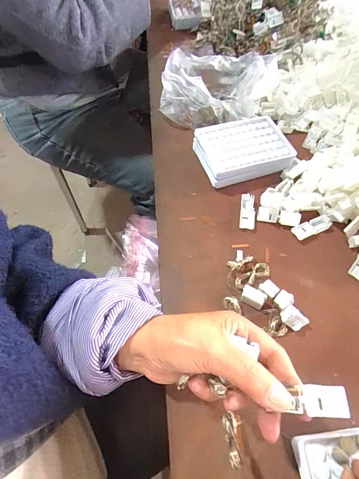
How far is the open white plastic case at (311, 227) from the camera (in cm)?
37.6
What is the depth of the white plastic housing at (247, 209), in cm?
39.0
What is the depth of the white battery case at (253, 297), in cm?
31.8
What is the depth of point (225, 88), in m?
0.452
